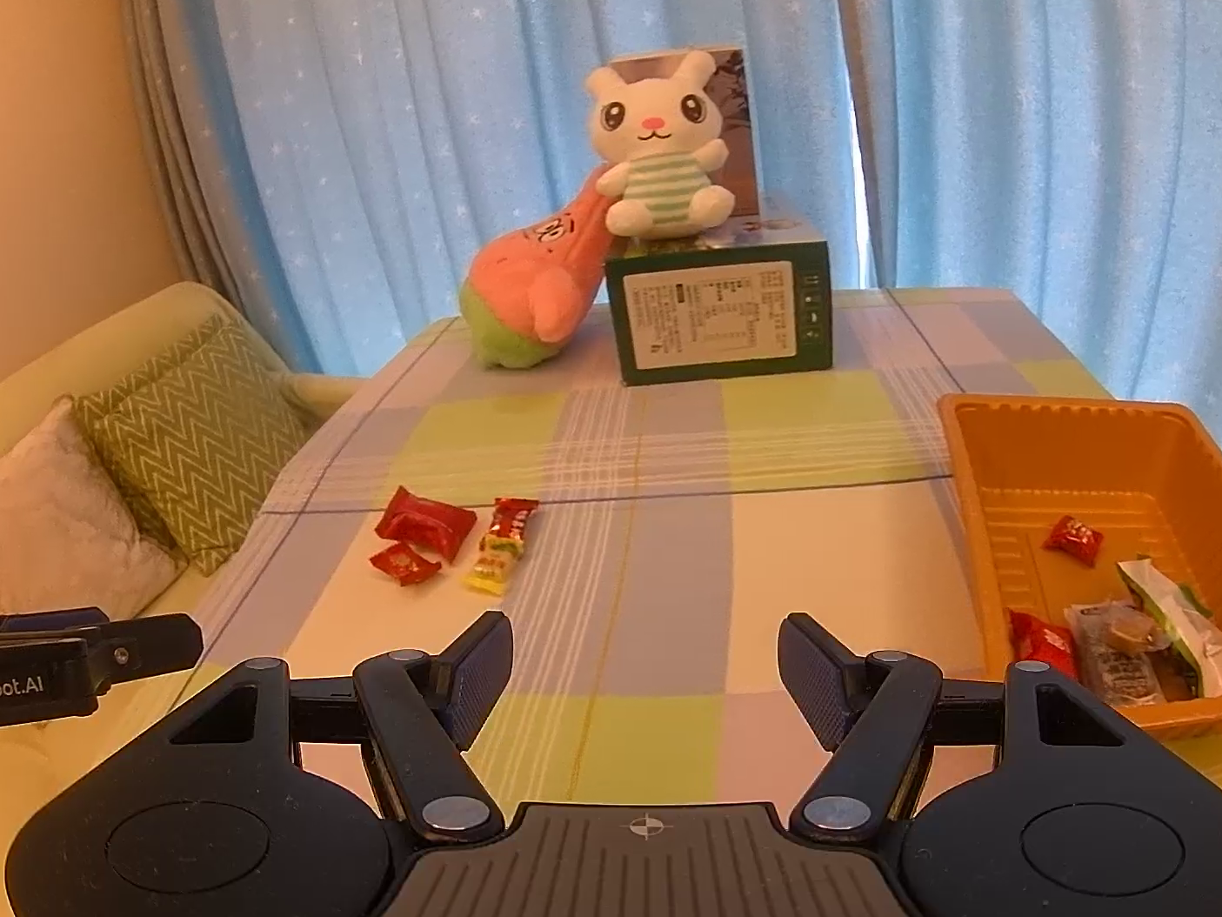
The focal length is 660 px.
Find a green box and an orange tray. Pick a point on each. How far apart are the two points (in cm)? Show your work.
Green box: at (726, 301), depth ≈ 57.9 cm
Orange tray: at (1137, 470), depth ≈ 38.7 cm
Gap across the image ≈ 33.0 cm
Depth gap = 57.9 − 38.7 = 19.2 cm
Straight-line distance = √(gap across the image² + depth gap²) = √(33.0² + 19.2²) = 38.2 cm
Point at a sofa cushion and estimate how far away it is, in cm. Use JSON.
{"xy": [204, 435], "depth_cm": 102.8}
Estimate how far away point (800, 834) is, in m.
0.055
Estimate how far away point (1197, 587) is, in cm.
30.9
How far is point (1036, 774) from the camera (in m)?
0.057
